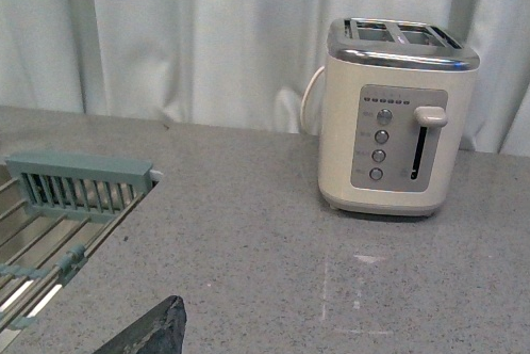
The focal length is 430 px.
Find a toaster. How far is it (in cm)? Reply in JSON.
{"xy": [399, 78], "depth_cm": 39.7}
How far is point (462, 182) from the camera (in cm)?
60.3
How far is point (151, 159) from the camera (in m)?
0.61
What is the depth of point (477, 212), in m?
0.53
